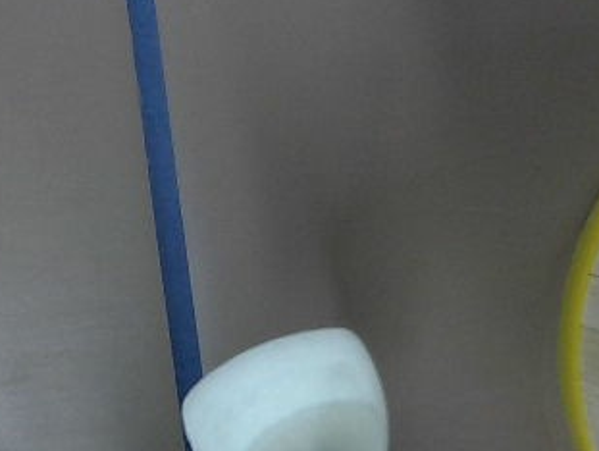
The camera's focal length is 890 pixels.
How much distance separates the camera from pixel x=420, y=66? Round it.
~13 in

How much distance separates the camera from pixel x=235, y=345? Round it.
~13 in

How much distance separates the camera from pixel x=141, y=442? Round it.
~13 in

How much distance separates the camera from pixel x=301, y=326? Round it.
~13 in

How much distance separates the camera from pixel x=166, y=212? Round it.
~13 in

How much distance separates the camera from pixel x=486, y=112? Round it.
~13 in

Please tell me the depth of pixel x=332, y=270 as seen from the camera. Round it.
~13 in

